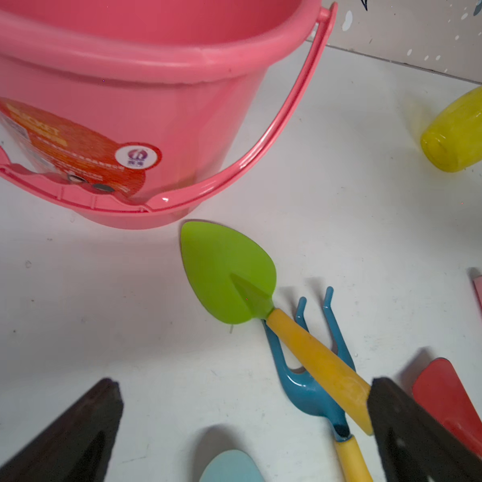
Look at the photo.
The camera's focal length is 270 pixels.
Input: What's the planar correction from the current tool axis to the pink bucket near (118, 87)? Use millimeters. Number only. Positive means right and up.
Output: -48, 88
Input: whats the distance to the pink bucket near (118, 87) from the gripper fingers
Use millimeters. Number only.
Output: 113
